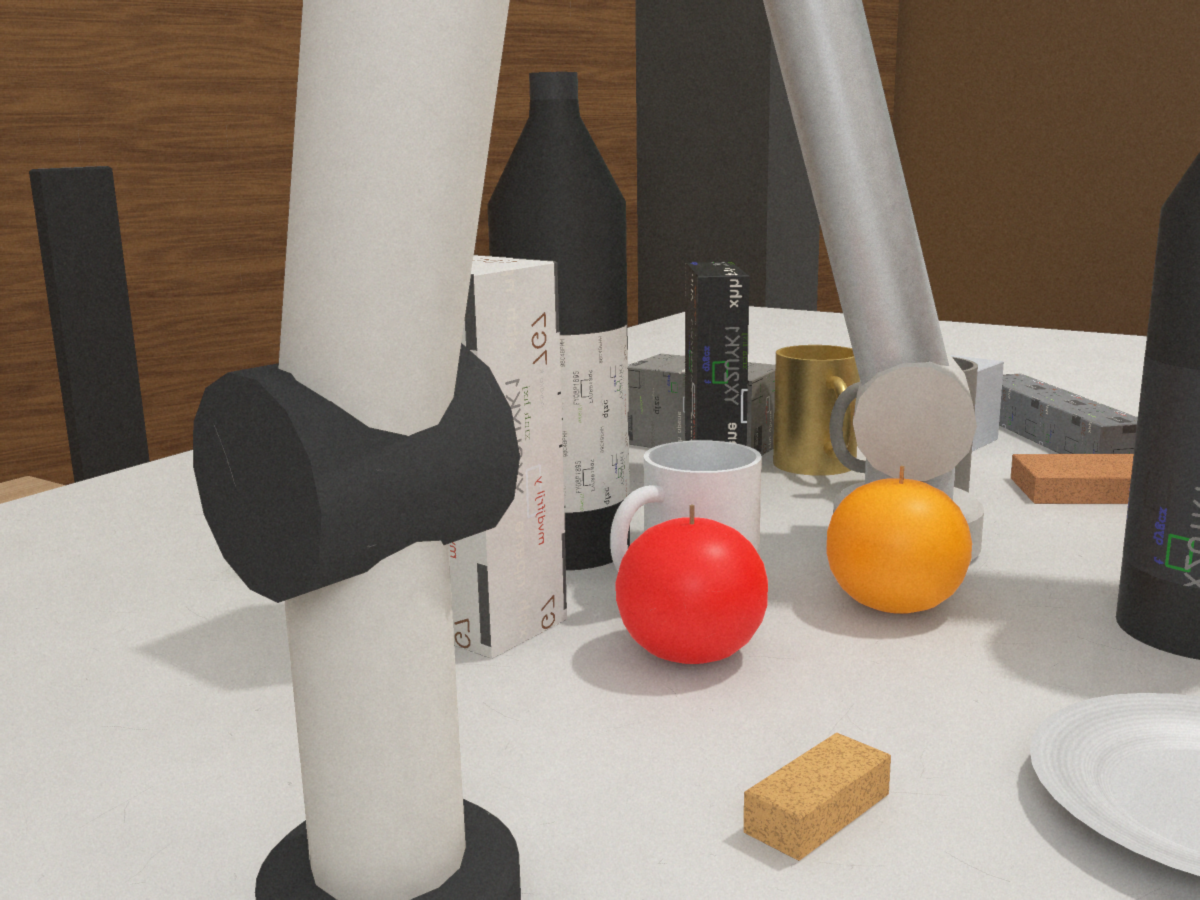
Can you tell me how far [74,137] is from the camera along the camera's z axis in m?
2.977

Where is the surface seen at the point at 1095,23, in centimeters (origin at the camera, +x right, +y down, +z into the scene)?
(165.5, -142.4, 386.5)

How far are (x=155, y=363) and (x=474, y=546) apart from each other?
2.859 meters

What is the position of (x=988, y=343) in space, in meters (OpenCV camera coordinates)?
(0.501, -0.137, 1.492)

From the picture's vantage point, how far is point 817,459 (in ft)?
3.099

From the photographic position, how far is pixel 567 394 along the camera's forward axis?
2.373 ft

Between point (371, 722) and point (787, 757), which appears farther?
point (787, 757)

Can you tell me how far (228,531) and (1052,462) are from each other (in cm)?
71.6

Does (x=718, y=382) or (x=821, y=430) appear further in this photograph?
(x=821, y=430)

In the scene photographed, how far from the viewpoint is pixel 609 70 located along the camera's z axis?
3.838 meters

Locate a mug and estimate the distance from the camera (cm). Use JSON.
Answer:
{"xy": [811, 407], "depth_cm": 93.4}

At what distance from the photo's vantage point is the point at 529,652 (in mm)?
639

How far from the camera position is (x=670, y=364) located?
3.403 ft

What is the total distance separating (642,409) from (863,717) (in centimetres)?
50.7

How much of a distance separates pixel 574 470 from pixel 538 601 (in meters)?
0.111

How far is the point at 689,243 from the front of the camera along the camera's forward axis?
230.9 cm

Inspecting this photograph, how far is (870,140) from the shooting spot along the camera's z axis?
0.697 meters

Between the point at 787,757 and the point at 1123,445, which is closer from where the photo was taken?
the point at 787,757
